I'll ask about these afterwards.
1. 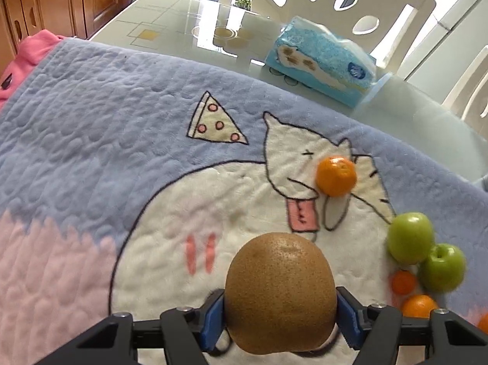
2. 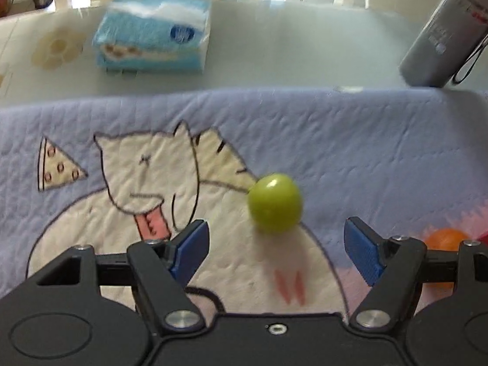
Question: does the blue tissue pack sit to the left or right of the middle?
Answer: Left.

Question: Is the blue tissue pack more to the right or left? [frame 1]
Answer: Right.

